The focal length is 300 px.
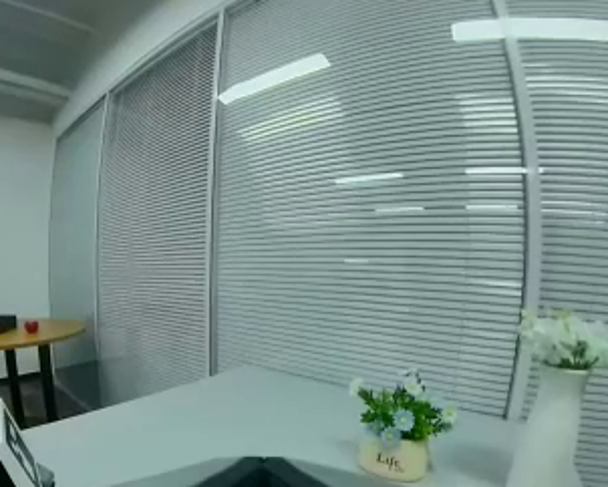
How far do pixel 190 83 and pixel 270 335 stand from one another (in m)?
1.332

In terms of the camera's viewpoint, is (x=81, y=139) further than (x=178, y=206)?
Yes

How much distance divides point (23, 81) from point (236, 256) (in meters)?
2.886

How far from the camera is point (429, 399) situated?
0.429 meters

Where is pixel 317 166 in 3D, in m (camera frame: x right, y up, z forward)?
(0.047, 0.271, 1.069)

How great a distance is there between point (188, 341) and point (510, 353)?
125.7 centimetres

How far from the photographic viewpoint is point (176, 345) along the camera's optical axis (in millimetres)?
1324

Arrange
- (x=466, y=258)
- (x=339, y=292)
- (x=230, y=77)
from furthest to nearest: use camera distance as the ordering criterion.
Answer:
(x=230, y=77)
(x=339, y=292)
(x=466, y=258)

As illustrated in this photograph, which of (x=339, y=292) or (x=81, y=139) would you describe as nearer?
(x=339, y=292)

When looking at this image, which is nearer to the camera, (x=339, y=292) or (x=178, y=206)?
(x=339, y=292)

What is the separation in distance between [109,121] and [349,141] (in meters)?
1.818

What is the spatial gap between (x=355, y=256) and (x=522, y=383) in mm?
601

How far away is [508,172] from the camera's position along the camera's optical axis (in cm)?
78.3

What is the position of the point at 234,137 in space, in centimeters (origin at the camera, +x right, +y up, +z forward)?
(-28.7, 45.9, 127.1)

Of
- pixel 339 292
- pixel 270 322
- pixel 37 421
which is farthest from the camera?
pixel 37 421

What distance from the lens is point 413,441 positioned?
43.2 cm

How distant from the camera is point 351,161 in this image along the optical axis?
1011 millimetres

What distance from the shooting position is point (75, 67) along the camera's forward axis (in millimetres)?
2426

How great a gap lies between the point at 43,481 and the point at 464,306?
0.924m

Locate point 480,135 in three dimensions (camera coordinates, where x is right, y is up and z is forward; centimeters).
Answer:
(50.6, 32.2, 82.9)

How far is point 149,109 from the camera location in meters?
1.625

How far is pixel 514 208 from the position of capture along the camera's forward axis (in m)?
0.766

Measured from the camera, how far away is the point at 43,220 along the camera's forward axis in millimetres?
2366
